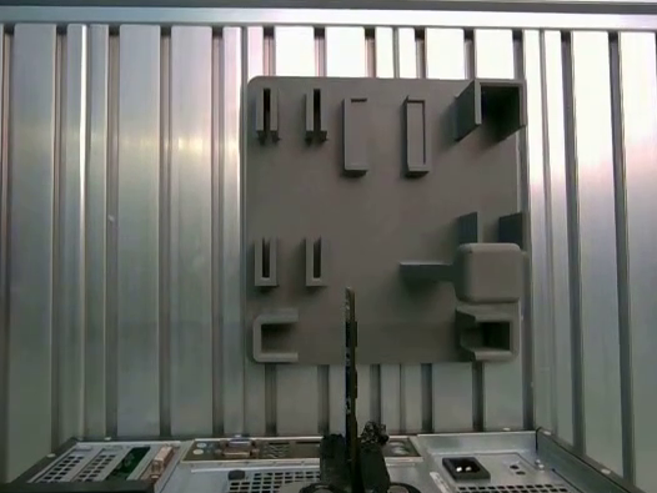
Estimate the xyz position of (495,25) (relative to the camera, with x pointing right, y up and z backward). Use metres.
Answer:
(0.133, 0.176, -0.396)

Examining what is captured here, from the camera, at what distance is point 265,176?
1.222 ft

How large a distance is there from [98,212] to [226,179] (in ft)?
0.327

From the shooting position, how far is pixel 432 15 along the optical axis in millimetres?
393

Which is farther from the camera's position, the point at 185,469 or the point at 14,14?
the point at 14,14

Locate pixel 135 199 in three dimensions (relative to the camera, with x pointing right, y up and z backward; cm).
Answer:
(-14.5, 3.6, -36.9)

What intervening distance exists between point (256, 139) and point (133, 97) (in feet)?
0.329

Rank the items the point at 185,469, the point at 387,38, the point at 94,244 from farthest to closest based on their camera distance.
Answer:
the point at 387,38 > the point at 94,244 > the point at 185,469

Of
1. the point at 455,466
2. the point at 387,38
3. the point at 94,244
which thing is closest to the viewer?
the point at 455,466

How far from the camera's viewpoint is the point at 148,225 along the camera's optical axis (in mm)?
369

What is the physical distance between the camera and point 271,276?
0.345m

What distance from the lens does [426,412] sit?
379 mm

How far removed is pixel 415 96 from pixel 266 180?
12.7 cm

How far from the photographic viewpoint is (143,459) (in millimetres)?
315

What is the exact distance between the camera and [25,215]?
362 mm

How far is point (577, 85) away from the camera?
15.67 inches

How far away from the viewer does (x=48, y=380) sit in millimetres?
358

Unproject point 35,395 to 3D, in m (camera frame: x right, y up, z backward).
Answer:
(-0.216, -0.110, -0.356)

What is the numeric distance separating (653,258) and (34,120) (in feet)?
1.615

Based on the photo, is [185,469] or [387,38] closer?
[185,469]

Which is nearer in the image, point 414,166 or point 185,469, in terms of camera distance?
point 185,469

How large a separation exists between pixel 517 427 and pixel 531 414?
0.014 meters

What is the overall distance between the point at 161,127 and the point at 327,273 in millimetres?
169
